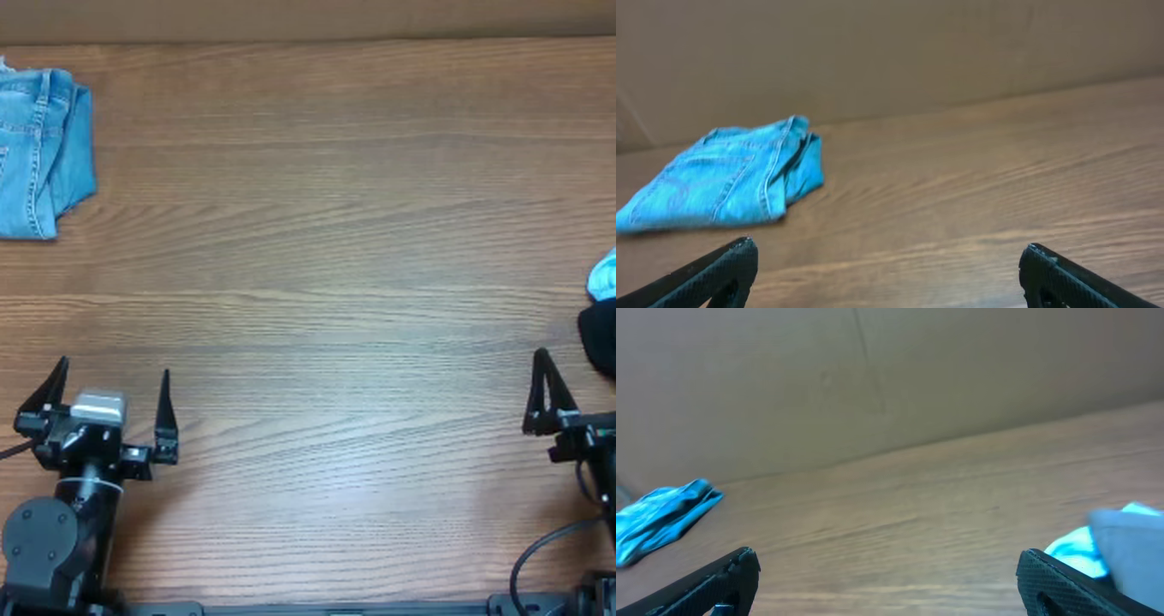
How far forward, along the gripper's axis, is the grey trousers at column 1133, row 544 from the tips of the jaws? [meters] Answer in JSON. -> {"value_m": 0.115}
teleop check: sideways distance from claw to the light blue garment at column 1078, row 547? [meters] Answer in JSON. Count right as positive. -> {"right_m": 0.191}
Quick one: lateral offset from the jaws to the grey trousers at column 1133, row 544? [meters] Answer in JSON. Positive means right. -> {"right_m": 0.210}
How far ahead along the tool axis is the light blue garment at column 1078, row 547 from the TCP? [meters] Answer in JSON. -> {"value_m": 0.145}
